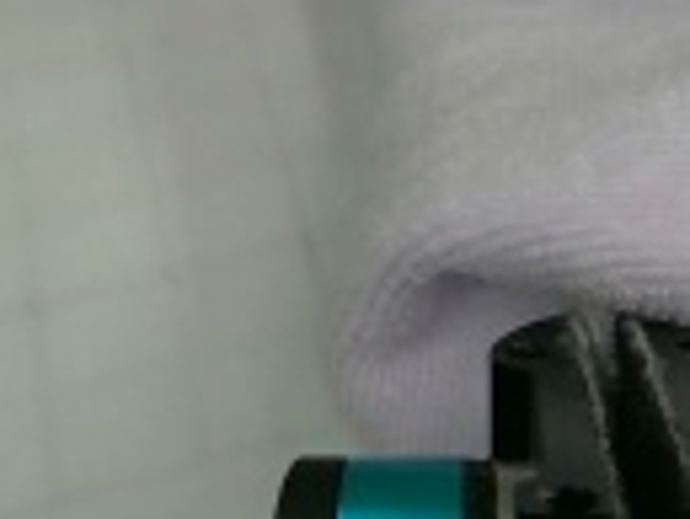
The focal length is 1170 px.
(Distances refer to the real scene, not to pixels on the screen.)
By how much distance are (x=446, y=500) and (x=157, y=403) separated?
10.9 centimetres

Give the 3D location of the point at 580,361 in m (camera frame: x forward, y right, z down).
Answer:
(0.101, 0.021, 0.009)

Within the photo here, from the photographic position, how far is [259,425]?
181mm

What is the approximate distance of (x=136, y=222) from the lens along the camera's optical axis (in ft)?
0.69

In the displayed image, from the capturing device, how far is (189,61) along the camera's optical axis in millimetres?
238

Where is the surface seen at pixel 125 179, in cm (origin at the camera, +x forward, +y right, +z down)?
(21.9, -3.9, -1.4)

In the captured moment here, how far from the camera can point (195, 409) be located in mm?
184

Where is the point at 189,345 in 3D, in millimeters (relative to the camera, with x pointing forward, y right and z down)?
(193, -25, 14)

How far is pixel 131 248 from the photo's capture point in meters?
0.21

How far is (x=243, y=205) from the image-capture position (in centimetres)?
21.1

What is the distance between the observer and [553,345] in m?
0.10

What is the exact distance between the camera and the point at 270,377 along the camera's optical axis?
18.6 centimetres

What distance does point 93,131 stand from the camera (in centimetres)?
22.8

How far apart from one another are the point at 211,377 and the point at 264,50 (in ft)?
0.25
